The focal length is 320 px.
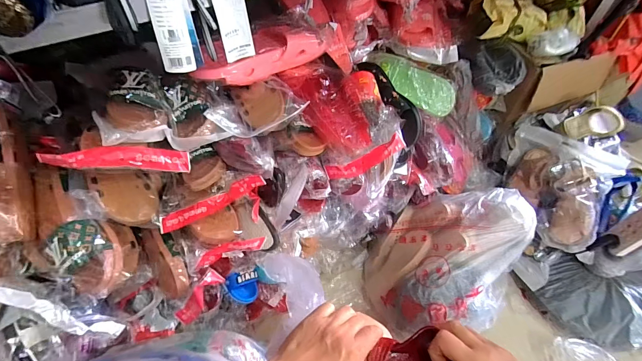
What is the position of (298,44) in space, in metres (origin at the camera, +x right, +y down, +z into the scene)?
(-0.047, -0.278, 0.653)

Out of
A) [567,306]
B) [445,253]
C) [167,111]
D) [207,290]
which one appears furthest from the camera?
[567,306]

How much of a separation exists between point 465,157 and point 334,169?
0.460 metres

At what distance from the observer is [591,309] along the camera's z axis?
0.844 m

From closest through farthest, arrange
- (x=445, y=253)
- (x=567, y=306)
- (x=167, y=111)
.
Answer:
1. (x=167, y=111)
2. (x=445, y=253)
3. (x=567, y=306)

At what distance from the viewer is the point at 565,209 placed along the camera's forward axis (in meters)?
0.838

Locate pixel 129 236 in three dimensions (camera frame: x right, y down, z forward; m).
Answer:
(-0.381, 0.112, 0.635)

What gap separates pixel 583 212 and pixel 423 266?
451 mm

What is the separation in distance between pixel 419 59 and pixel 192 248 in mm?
747

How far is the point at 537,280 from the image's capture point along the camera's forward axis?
2.925 feet

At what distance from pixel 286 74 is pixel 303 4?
0.710 ft

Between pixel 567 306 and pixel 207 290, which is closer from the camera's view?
pixel 207 290

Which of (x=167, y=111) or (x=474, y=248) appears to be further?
(x=474, y=248)

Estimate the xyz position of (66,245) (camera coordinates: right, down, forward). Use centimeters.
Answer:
(-38.5, 9.8, 48.2)

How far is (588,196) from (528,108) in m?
0.296

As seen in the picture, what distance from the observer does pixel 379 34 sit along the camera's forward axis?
92.5 centimetres

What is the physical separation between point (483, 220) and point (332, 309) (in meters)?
0.557

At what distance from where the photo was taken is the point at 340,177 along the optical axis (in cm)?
69.9

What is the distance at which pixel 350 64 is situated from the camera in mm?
860

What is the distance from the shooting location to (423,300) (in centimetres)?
75.9

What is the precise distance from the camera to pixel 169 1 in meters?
0.360

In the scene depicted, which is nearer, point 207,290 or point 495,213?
point 207,290

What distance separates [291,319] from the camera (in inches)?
15.66
